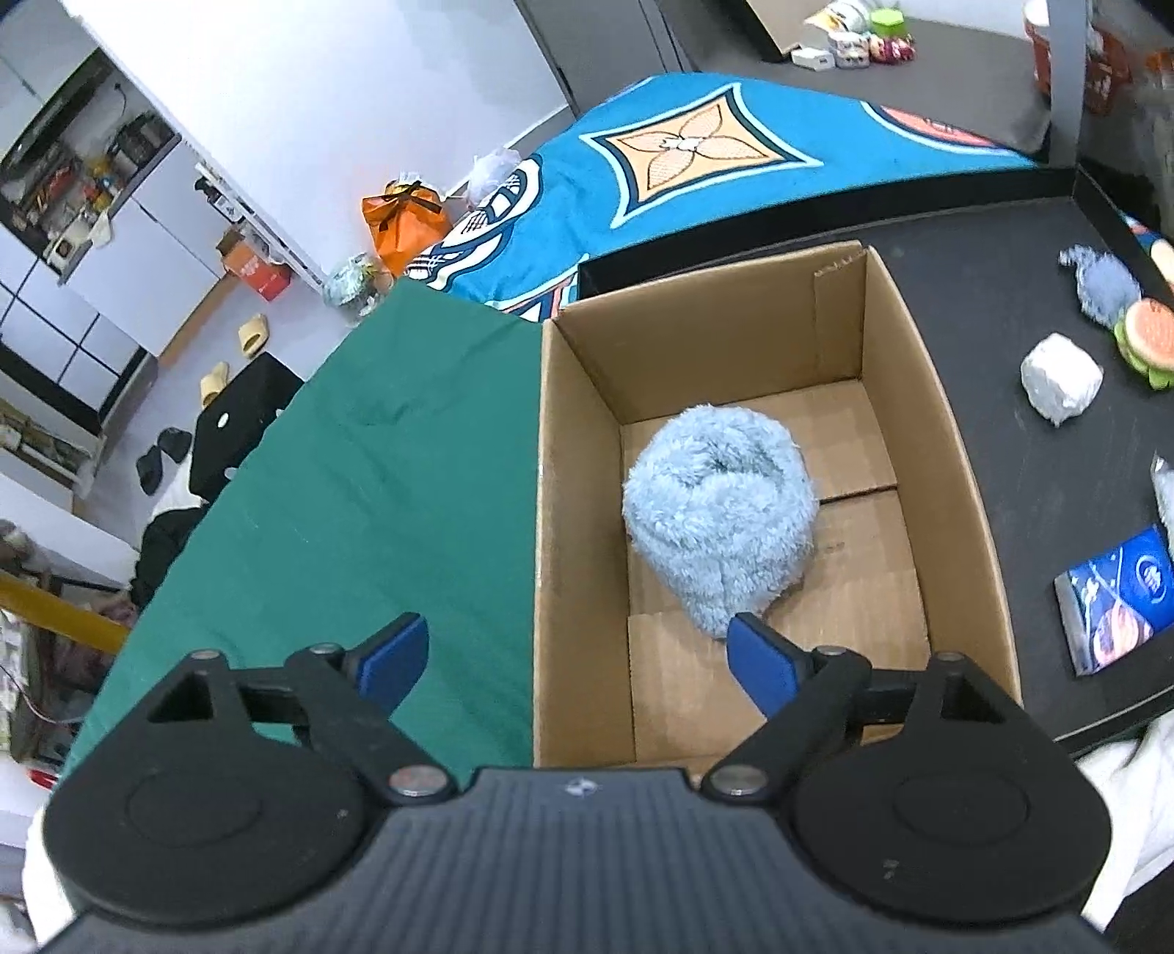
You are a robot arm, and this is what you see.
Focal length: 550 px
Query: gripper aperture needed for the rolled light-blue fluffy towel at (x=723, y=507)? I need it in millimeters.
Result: roughly 72 millimeters
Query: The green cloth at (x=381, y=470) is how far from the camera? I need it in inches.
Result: roughly 14.7 inches
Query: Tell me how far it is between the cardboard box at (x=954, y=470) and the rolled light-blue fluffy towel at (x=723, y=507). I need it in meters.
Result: roughly 0.081 meters
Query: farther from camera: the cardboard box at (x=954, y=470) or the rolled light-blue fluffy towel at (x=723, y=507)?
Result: the rolled light-blue fluffy towel
